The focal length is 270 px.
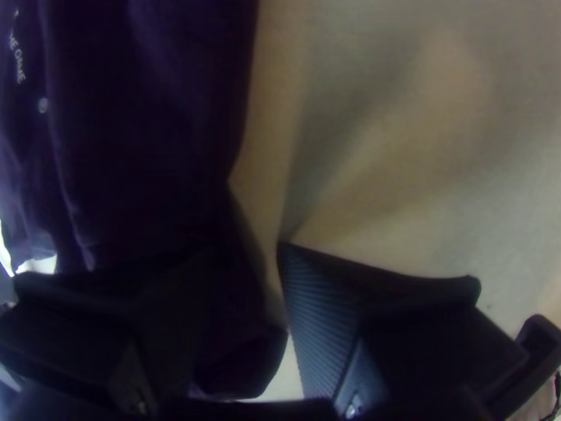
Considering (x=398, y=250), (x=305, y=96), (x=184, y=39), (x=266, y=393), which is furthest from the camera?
(x=266, y=393)

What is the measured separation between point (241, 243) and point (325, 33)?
8.9 cm

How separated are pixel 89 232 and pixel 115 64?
0.066 m

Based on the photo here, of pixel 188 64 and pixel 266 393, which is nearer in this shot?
pixel 188 64

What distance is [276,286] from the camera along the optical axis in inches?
4.90

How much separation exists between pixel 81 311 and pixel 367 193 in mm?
92

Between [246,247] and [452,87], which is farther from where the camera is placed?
[246,247]

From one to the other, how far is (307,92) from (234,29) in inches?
1.23

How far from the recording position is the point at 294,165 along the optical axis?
96 mm

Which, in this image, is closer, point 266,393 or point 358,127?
point 358,127

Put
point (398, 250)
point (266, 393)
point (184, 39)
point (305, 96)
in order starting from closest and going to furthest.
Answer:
1. point (184, 39)
2. point (305, 96)
3. point (398, 250)
4. point (266, 393)

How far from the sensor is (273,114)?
88mm

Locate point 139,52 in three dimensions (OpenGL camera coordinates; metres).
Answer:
(-0.045, 0.051, -0.067)

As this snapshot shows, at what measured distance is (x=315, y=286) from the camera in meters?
0.074

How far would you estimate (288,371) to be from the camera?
18.4 cm

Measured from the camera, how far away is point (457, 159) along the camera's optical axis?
0.078 meters

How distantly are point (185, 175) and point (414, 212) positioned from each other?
86mm

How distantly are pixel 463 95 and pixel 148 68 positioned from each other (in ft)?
0.342

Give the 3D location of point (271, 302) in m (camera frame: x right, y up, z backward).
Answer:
(-0.004, -0.046, -0.129)

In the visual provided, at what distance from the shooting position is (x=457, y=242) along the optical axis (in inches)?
3.72

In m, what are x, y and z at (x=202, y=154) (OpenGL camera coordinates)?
(-0.026, 0.018, -0.085)

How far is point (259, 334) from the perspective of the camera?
0.132 metres

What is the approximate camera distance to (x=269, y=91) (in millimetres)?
84
